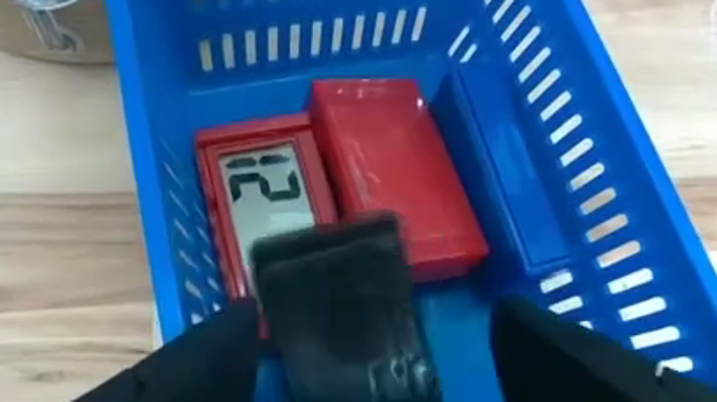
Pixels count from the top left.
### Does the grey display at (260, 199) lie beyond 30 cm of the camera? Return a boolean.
False

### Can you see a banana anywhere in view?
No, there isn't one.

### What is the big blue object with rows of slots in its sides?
It is a plastic basket.

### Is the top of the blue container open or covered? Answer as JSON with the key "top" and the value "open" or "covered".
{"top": "open"}

